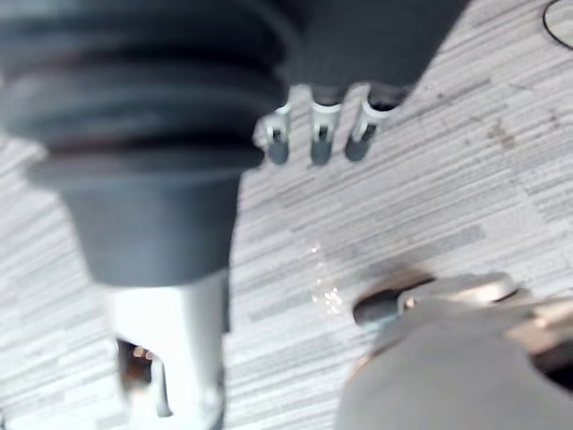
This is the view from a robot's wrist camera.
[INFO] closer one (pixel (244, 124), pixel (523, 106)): Pixel (244, 124)
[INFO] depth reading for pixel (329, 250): 0.59 m
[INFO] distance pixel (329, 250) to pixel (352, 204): 0.11 m
